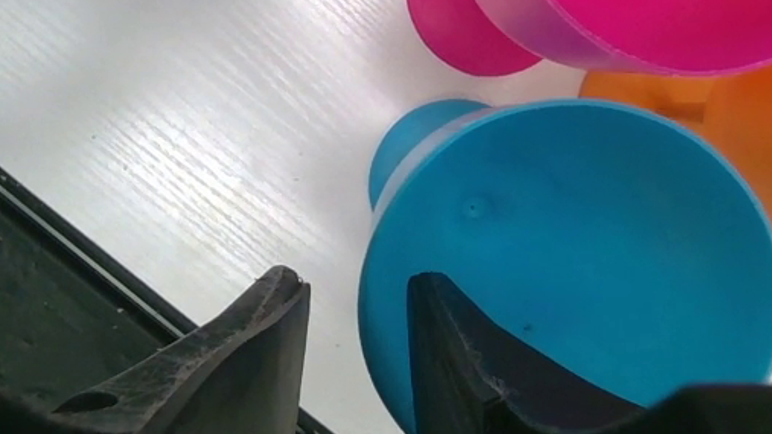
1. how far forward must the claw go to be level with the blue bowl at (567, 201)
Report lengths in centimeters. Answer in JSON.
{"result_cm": 1.8}
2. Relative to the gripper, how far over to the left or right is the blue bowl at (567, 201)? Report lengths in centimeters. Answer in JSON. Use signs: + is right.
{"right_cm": 5.0}
